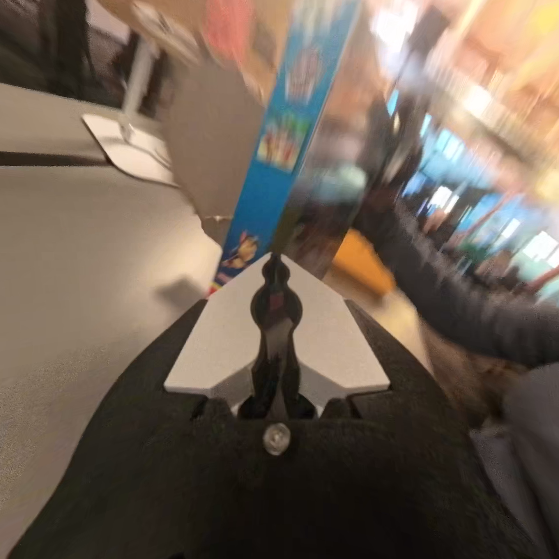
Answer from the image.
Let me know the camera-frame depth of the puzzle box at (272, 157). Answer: 14.4 cm.
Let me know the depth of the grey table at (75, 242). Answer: 20.7 cm.
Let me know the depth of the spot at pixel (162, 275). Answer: 23.4 cm.
